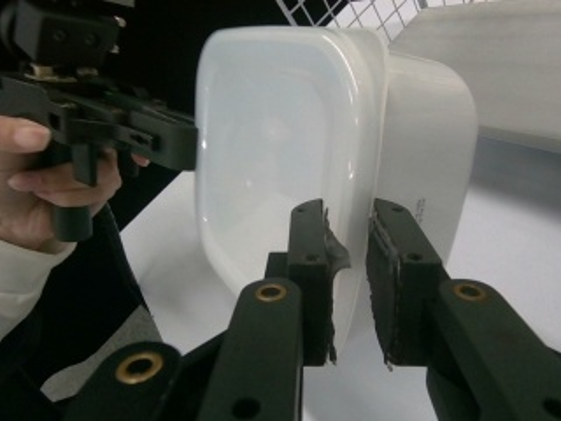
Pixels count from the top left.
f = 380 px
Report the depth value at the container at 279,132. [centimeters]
13.4 centimeters.
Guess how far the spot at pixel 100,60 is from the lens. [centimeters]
24.8 centimeters.
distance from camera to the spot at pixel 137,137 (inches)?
8.0 inches.
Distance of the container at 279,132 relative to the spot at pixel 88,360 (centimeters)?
164.3 centimeters.
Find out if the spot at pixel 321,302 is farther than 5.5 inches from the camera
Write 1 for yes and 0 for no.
0
